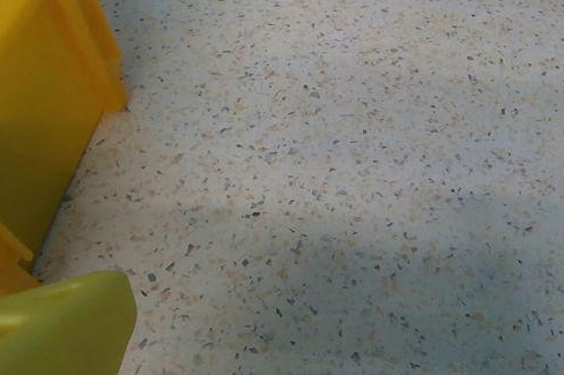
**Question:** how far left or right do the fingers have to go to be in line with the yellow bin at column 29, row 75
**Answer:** left 10.5 centimeters

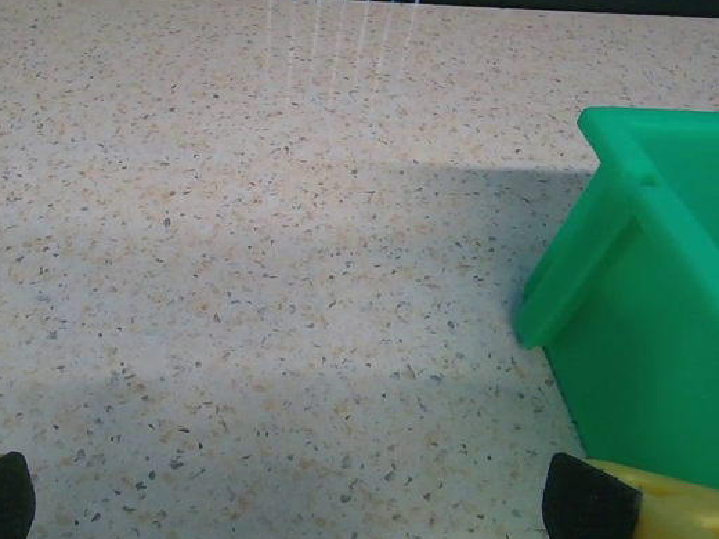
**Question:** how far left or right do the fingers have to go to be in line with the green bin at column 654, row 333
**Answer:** right 9.5 centimeters

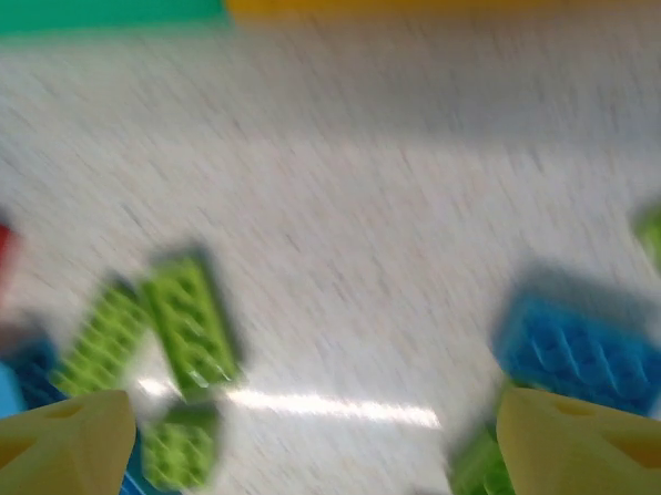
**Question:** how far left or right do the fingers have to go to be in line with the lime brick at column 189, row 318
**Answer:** left 5.9 centimeters

